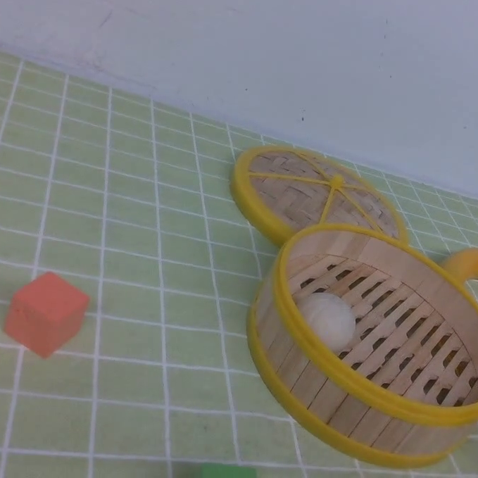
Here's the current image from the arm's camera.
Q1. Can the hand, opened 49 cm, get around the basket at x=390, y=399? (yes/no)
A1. Yes

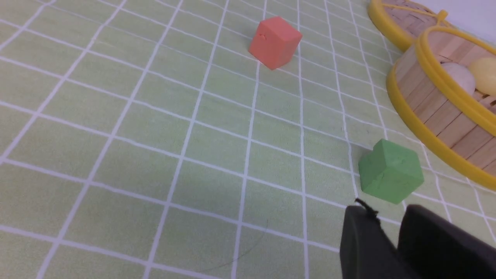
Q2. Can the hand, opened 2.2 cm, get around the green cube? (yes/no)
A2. No

